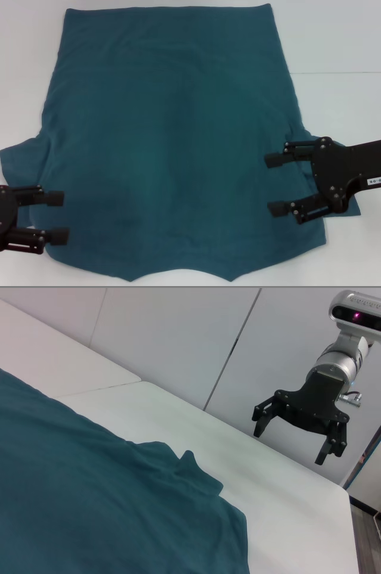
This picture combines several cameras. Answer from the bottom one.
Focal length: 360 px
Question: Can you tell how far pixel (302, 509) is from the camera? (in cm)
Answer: 66

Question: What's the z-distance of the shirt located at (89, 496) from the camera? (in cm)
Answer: 44

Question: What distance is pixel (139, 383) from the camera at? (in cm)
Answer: 92

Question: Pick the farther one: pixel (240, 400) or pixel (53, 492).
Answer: pixel (240, 400)

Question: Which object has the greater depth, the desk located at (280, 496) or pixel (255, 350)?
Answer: pixel (255, 350)

